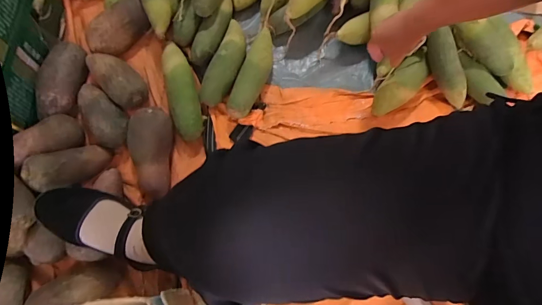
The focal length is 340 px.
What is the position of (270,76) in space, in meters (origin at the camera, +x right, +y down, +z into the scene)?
(-0.001, -0.165, 0.745)

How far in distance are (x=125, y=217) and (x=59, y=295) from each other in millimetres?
160

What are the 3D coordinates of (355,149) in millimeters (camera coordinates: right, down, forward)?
(67, -2, 271)

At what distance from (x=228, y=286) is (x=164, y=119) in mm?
450

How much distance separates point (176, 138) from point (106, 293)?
0.286 meters

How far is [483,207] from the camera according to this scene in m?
0.280

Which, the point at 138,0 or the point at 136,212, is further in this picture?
the point at 138,0

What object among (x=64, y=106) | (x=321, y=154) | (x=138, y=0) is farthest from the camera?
(x=138, y=0)

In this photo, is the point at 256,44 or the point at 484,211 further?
the point at 256,44

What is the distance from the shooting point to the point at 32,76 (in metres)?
0.659

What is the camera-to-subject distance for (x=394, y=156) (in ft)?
0.922

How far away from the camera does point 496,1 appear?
0.371m

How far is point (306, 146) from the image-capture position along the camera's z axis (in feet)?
0.876

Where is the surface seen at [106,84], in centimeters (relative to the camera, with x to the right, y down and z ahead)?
(-31.6, -13.0, 66.3)

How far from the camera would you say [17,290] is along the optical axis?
1.724 feet

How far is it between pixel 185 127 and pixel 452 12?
0.464m

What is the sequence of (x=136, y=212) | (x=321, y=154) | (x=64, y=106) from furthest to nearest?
(x=64, y=106)
(x=136, y=212)
(x=321, y=154)

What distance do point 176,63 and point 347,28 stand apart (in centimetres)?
36.1

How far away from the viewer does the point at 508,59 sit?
26.95 inches

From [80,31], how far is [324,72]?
554 millimetres

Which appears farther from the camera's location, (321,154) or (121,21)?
(121,21)

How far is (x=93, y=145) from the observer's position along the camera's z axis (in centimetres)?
64.6

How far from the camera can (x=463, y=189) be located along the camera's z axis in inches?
11.11
